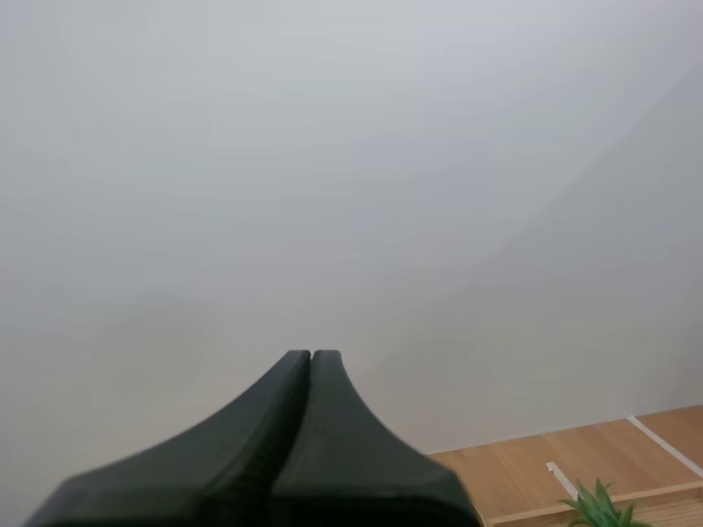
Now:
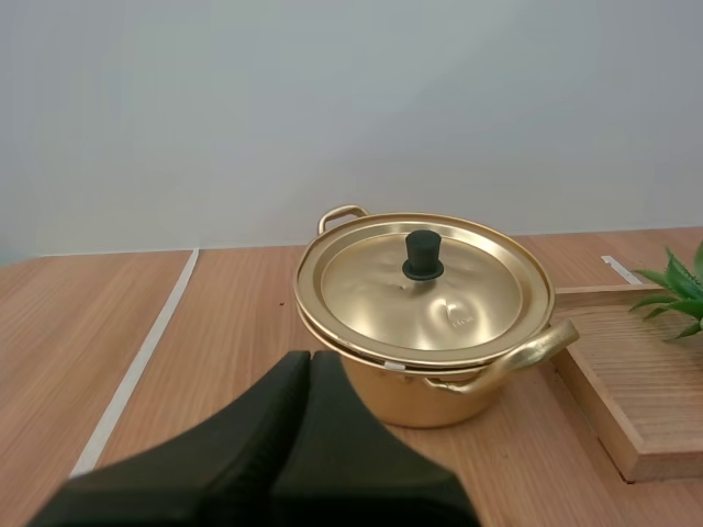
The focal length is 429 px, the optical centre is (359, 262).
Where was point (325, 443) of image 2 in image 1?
on the gripper
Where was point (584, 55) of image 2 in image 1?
[499, 318]
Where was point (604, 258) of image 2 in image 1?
[548, 465]
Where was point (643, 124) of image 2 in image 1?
[554, 355]
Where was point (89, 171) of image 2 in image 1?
[133, 440]
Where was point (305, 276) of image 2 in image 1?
out of view
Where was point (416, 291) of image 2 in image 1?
out of view
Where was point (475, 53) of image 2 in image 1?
[420, 327]
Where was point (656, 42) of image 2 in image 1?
[546, 305]
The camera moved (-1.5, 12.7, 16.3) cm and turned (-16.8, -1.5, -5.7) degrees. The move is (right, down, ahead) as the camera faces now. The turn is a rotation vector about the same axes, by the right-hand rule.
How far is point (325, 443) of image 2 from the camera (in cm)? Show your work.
In image 1: it moves with the camera, so can't triangulate
Depth by eye ≈ 6.9 cm
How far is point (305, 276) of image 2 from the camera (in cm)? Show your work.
In image 1: out of view, so can't triangulate
Depth by eye ≈ 29.0 cm
